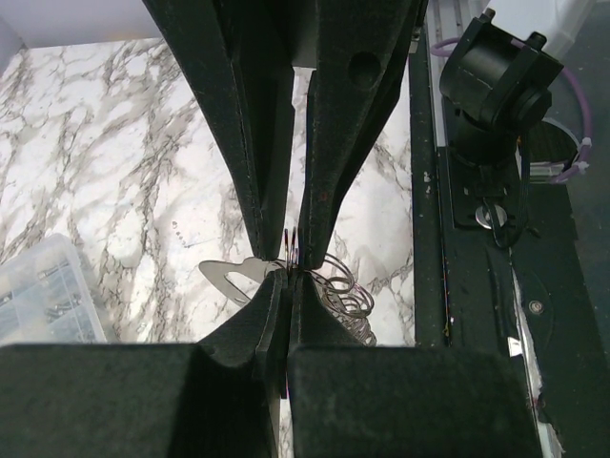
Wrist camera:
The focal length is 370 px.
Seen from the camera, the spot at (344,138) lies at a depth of 10.0 cm.
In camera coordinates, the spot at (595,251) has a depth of 34.9 cm.
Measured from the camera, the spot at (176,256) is 41.9 cm away.
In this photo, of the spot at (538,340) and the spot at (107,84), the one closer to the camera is the spot at (538,340).
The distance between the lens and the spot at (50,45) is 70.4 cm.
